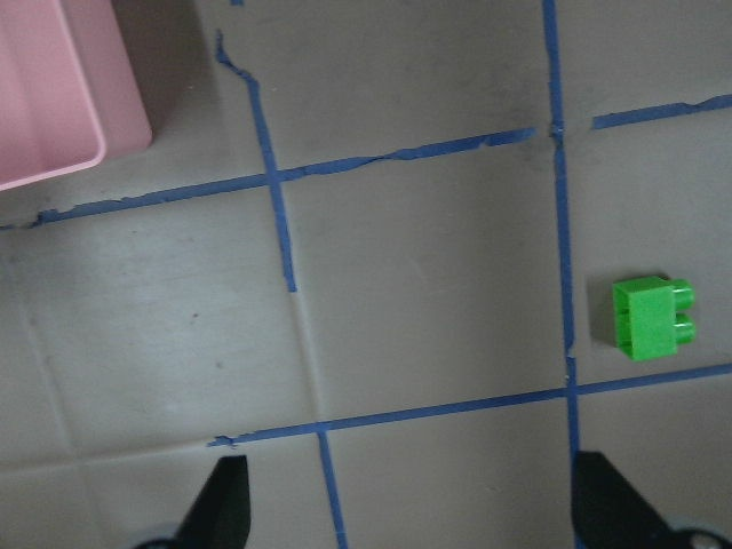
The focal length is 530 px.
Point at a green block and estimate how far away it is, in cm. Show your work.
Position in the image: (652, 328)
Endpoints: (654, 277), (654, 357)
Size in the image = 357 - 277 = 80 px
Physical size ≈ 6.8 cm
Depth = focal length · physical size / size in the image = 530 · 6.8 / 80 = 45.0 cm
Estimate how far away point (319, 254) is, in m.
0.466
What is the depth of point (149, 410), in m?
0.509
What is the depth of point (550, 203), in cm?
45.1
